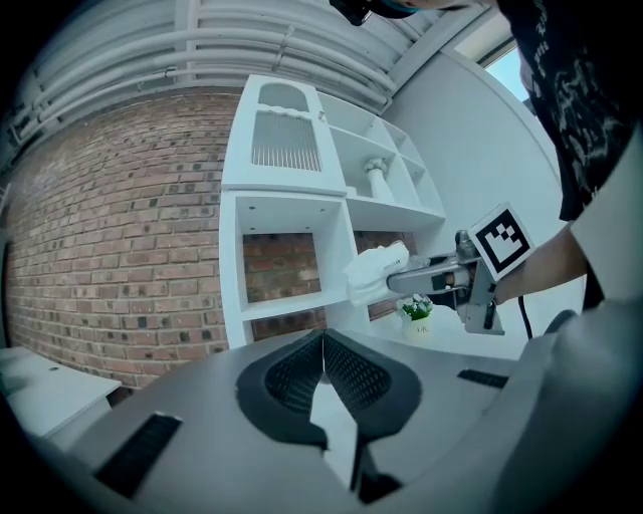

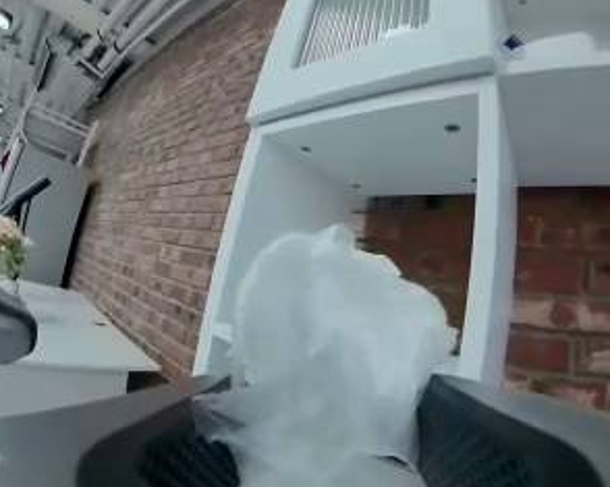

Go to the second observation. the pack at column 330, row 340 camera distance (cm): 8
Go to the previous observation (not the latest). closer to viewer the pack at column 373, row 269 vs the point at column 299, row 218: pack at column 373, row 269
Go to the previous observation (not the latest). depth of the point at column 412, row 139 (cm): 103
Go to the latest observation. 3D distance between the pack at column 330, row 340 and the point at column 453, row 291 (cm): 46
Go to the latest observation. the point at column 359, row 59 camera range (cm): 28
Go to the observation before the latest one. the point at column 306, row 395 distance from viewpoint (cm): 8
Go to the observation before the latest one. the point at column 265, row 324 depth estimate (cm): 52
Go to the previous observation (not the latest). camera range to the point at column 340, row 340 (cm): 9
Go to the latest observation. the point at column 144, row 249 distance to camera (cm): 122
